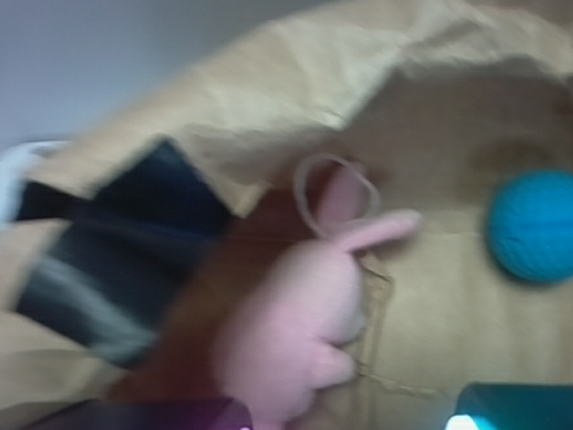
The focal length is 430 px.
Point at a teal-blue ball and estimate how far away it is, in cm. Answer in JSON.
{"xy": [546, 219], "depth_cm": 13.7}
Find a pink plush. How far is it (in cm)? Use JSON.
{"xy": [276, 353], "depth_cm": 13.8}
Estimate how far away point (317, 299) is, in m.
0.140
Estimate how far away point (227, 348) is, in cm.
14.3
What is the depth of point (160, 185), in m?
0.079
